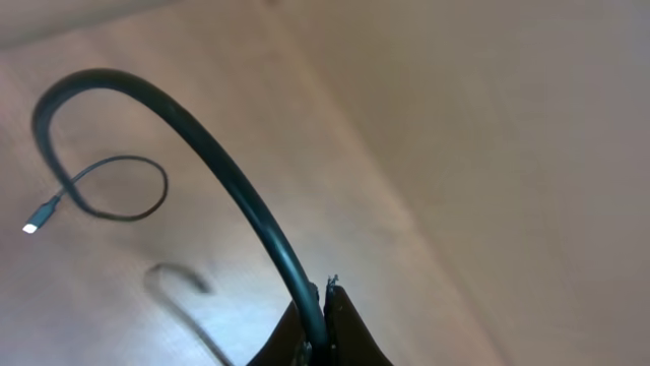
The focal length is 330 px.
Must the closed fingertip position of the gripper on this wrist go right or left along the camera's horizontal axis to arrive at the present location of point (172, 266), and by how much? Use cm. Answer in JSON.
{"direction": "left", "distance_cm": 19.1}

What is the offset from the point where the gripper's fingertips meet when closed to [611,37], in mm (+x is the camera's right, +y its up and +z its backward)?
(252, 162, -191)

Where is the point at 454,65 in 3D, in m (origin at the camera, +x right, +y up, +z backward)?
(0.156, 0.143, -0.400)

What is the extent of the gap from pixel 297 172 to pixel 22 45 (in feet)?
1.223

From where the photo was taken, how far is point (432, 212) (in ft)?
1.828

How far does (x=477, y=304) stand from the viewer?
59.7 centimetres

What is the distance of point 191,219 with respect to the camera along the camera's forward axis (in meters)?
0.432

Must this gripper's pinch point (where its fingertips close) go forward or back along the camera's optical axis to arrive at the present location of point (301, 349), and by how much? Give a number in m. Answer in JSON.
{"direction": "back", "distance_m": 0.036}

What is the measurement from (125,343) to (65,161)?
223 mm

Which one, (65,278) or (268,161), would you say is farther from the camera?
(268,161)

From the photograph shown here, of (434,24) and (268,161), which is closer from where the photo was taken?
(434,24)

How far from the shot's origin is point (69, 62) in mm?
411

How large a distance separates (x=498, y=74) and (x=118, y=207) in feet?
1.553

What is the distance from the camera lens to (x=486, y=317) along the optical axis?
0.597 meters

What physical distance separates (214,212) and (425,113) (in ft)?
1.057

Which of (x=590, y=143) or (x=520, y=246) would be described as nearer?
(x=590, y=143)

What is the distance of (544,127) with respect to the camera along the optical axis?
363mm

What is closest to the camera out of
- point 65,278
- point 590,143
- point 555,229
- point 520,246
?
point 590,143

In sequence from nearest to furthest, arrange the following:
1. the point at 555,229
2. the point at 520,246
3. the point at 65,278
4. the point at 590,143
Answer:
the point at 590,143, the point at 65,278, the point at 555,229, the point at 520,246

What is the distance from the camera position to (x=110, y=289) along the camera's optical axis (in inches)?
14.82

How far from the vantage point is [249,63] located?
0.522 meters

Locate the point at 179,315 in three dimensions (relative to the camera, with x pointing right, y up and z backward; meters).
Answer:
(-0.179, -0.161, -0.401)

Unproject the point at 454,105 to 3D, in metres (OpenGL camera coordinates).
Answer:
(0.167, 0.101, -0.427)

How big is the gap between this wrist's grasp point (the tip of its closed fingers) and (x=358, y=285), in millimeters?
442

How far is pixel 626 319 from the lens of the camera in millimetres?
411

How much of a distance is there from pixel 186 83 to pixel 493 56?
40.0 cm

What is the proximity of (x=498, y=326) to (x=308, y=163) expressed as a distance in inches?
17.68
